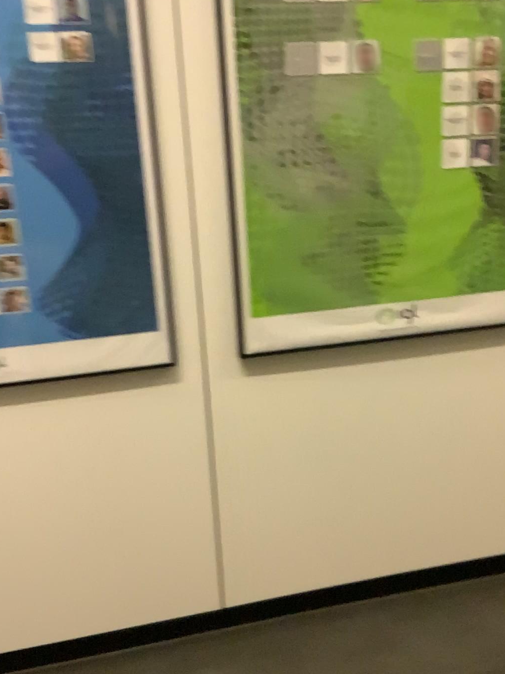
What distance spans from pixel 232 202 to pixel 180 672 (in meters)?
1.28

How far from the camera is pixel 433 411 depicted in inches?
93.1

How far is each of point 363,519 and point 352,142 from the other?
3.65 feet

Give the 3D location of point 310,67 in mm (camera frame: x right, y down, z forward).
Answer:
(147, -677, 2001)

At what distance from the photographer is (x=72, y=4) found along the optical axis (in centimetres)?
184

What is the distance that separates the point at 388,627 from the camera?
2.32m

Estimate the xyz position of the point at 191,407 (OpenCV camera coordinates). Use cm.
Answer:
(-17, 19, 218)

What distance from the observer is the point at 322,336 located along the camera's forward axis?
2193 mm

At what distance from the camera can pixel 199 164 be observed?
2024 millimetres

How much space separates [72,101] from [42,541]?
1.15 m

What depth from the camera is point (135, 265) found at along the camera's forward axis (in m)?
2.03

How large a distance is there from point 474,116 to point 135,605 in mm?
1659

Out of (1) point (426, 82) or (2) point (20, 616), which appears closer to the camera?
(1) point (426, 82)

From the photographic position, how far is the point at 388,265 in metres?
2.18

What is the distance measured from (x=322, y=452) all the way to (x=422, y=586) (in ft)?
1.94

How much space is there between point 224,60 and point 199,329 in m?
0.68

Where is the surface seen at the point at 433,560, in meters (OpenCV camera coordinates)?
(0.57, 0.71, 2.51)

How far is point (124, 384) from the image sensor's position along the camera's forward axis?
83.5 inches

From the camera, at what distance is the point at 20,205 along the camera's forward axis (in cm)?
193
